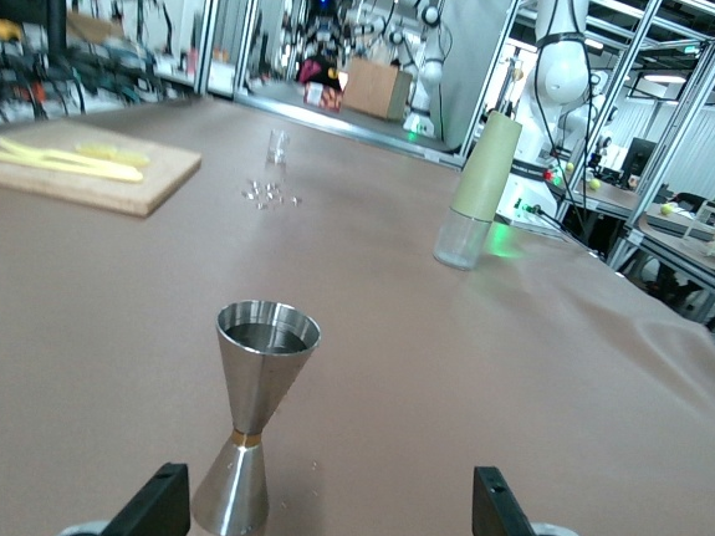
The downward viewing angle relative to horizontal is 21°.
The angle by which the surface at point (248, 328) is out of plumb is 44°.
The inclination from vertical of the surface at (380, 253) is 90°.
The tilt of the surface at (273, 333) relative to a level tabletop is 46°.
